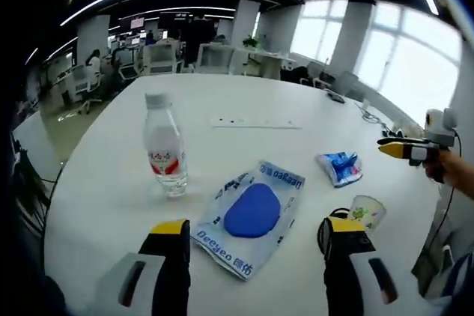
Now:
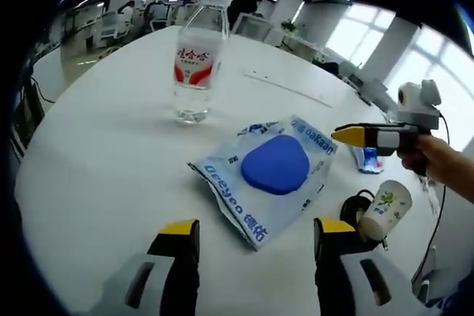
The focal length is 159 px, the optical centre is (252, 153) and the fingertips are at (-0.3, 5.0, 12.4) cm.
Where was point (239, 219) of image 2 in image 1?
[230, 264]
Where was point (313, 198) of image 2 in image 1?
[285, 234]
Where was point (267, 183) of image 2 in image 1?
[247, 232]
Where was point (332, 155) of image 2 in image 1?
[301, 188]
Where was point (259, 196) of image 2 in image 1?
[242, 243]
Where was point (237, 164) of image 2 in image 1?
[220, 222]
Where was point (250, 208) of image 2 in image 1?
[237, 254]
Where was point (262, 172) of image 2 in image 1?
[242, 224]
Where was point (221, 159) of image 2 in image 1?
[207, 223]
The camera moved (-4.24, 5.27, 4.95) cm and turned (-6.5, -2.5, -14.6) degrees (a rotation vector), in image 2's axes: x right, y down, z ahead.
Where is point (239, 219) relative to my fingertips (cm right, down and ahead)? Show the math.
Same point in image 1: (230, 264)
Lens distortion: too large to triangulate
Depth ≈ 13.1 cm
Right of the camera ≈ -1.1 cm
Down from the camera ≈ 5.8 cm
From the fingertips = (right, down, depth) − fingertips = (-1.1, 5.8, 13.1) − (-0.3, 5.0, 12.4) = (-0.8, 0.8, 0.7) cm
Would closing now pinch that exact spot? maybe
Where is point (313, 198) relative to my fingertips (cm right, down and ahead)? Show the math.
Same point in image 1: (285, 234)
Lens distortion: too large to triangulate
Depth ≈ 17.5 cm
Right of the camera ≈ 7.4 cm
Down from the camera ≈ 5.4 cm
From the fingertips = (right, down, depth) − fingertips = (7.4, 5.4, 17.5) − (-0.3, 5.0, 12.4) = (7.7, 0.4, 5.1) cm
Would closing now pinch that exact spot? no
